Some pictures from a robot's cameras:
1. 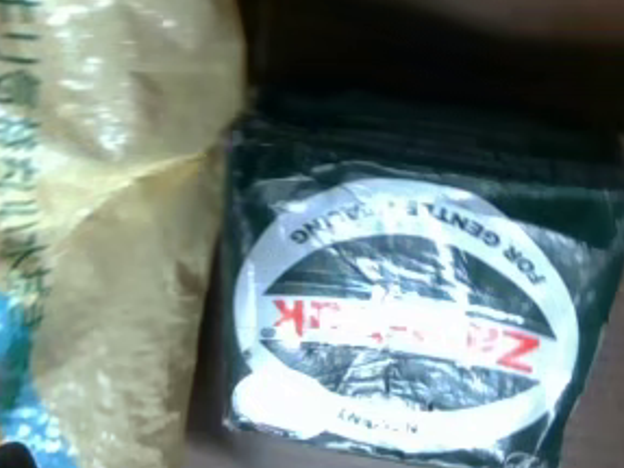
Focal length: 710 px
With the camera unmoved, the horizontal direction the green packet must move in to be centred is left.
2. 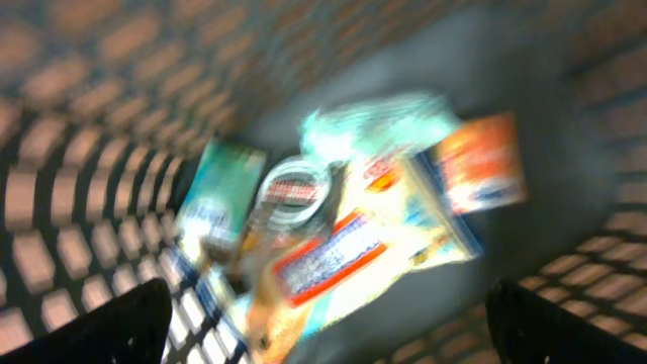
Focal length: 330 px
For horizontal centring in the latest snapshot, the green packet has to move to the right.
